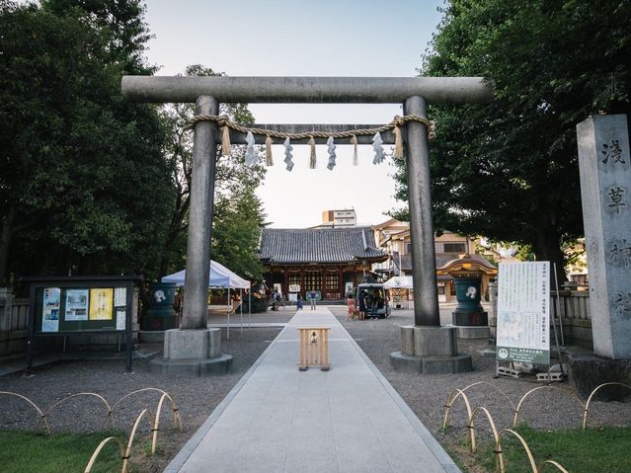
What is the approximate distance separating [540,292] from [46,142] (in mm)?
10811

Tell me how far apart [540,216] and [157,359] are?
454 inches

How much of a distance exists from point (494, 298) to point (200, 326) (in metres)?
8.30

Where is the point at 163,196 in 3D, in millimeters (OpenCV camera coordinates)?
(-4672, -1242, 12988)

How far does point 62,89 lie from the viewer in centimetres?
1022

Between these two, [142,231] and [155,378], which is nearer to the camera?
[155,378]

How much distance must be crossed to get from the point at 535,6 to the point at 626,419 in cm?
671

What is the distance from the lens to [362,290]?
25.1 metres

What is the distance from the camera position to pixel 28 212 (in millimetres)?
9782

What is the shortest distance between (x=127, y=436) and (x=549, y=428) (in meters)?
4.92

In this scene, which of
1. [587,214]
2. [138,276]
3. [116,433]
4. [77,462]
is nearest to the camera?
[77,462]

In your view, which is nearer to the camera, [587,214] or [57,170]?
[587,214]

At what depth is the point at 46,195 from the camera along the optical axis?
9486mm

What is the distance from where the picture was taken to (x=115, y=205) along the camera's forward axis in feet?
35.5

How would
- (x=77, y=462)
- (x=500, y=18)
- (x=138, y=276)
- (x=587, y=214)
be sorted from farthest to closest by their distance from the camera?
(x=500, y=18), (x=138, y=276), (x=587, y=214), (x=77, y=462)

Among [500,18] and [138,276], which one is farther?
[500,18]

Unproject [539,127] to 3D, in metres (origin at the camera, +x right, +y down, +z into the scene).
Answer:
(4.68, -2.27, 8.83)

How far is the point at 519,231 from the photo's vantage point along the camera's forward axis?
47.3 ft

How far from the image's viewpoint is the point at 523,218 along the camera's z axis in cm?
1369

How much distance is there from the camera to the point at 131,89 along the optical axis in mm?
8926

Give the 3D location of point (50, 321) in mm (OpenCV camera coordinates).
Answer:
(-5531, 1777, 8830)

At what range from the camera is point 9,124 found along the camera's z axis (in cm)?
903

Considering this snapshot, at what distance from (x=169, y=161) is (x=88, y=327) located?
7253mm
